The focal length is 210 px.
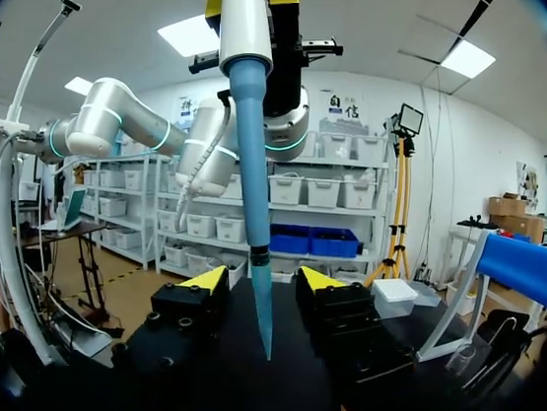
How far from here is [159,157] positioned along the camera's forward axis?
204.5cm

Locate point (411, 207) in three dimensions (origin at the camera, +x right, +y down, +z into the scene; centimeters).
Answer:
(163.6, 4.7, 207.4)

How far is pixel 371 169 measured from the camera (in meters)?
1.535

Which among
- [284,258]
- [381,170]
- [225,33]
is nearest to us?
[225,33]

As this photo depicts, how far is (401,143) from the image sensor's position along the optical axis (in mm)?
1462

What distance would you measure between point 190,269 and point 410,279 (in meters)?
2.638

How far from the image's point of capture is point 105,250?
234.6 centimetres

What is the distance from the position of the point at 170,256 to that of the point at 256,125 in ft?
8.011

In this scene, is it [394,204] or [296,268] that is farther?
[296,268]

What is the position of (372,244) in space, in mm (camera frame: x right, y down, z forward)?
(1076, 440, 2066)

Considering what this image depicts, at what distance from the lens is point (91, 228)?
1.005m

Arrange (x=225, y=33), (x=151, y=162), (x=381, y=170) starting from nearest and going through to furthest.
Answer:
(x=225, y=33) → (x=381, y=170) → (x=151, y=162)

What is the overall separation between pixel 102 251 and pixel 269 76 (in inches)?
134.14

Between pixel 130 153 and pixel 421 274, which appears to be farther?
pixel 130 153

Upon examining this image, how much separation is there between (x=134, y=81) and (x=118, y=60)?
62.9cm

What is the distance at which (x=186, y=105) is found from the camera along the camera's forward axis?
2.514 m

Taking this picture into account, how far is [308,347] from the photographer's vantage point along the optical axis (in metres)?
0.357

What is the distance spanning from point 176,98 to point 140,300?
270.2 cm

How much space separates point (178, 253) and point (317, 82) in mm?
2592

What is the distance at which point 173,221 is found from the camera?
1.998 metres

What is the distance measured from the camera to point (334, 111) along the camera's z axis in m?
2.189

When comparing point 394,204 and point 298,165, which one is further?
point 298,165

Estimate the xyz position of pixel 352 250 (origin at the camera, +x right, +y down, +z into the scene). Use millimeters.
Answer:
(669, 389, 1650)
